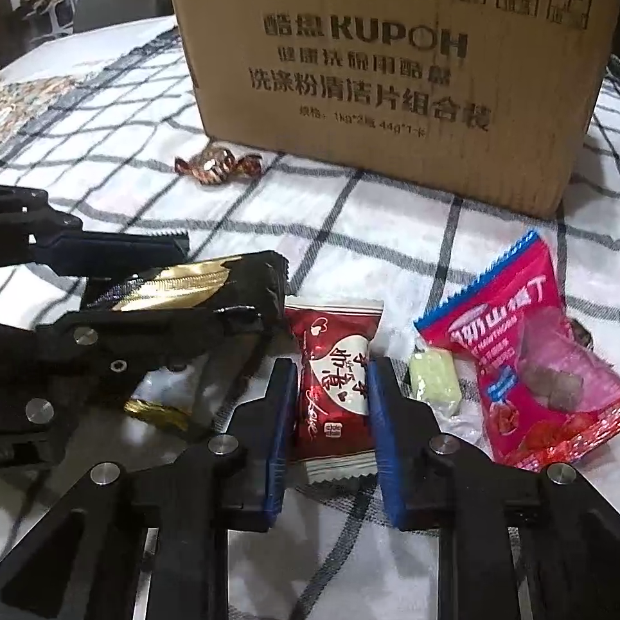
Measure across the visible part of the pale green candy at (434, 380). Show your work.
Physical size ≈ 1.8 cm
Endpoints: (409, 383), (459, 379)
Size in pixels = √((459 - 409)² + (383 - 379)²) = 50 px
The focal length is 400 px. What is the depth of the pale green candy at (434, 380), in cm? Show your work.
Depth = focal length · physical size / size in pixels = 400 · 1.8 / 50 = 14.4 cm
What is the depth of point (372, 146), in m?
0.210
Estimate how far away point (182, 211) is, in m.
0.216
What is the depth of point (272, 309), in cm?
14.3
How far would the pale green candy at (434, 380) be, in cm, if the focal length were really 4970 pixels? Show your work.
Depth = focal length · physical size / size in pixels = 4970 · 1.8 / 50 = 178.9 cm
